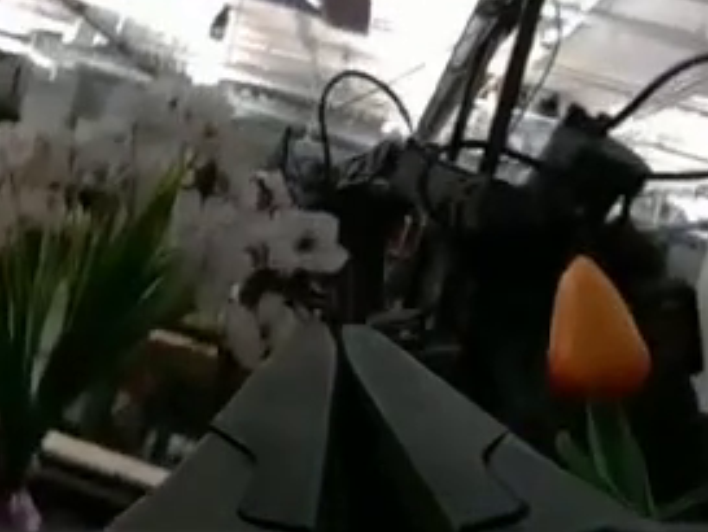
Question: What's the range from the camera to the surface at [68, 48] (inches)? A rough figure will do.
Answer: 209

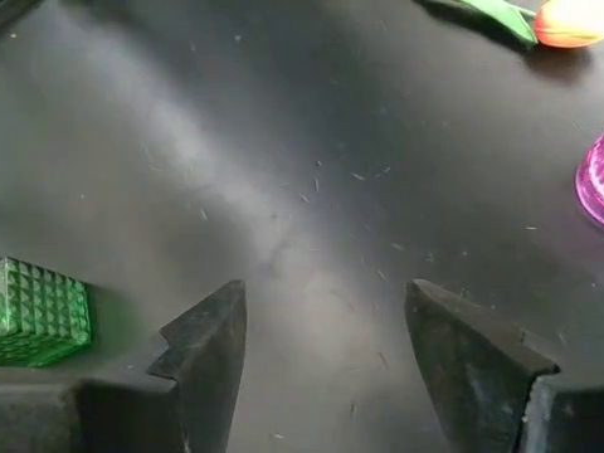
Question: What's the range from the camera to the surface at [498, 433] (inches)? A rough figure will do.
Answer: 3

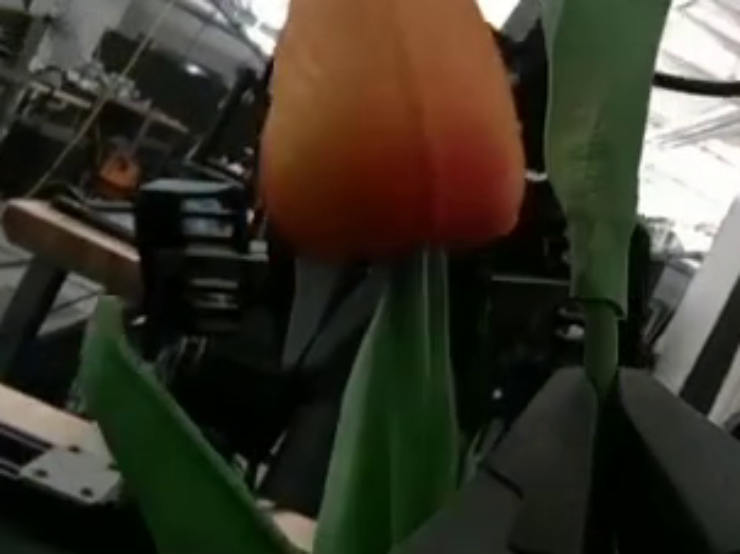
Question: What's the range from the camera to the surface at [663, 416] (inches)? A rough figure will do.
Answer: 3

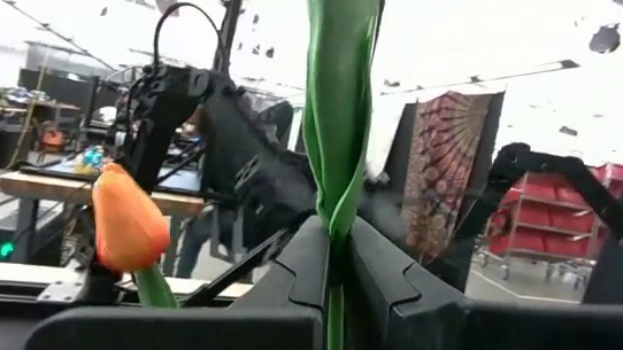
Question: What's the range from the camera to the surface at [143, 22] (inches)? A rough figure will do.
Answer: 188

